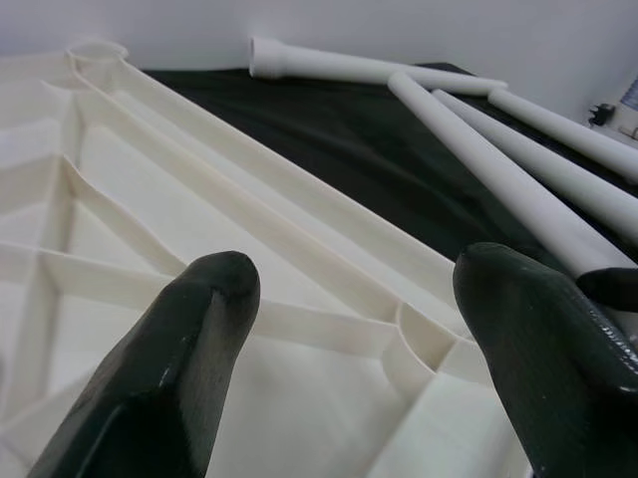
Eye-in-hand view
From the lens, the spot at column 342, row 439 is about 184 mm away.
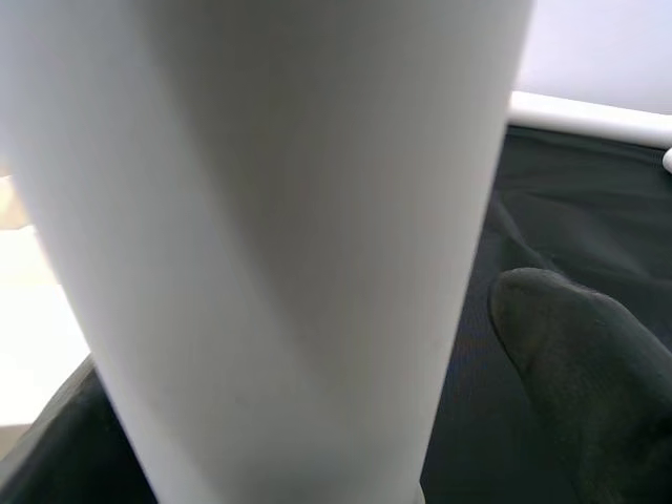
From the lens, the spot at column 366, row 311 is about 63 mm away.
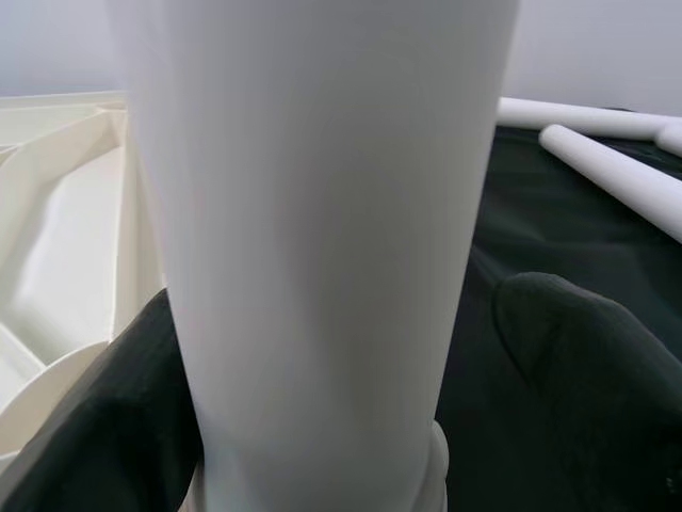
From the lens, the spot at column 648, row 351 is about 68 mm away.
